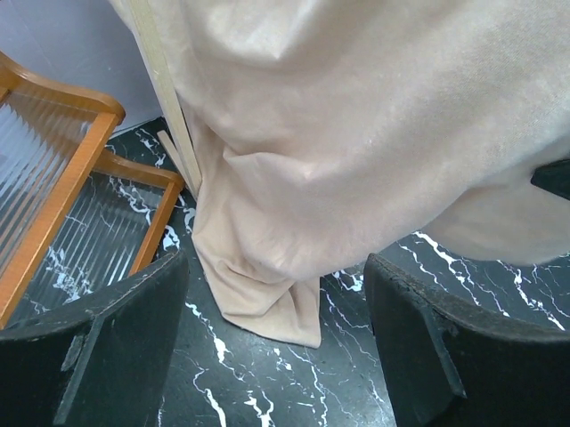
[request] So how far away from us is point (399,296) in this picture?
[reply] 10.3 centimeters.
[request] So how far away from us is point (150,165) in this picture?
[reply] 47.4 centimeters.
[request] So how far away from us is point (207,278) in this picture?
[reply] 42.6 centimeters.
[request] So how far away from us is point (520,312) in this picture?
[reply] 45.7 centimeters.
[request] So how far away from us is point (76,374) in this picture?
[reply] 6.8 centimeters.
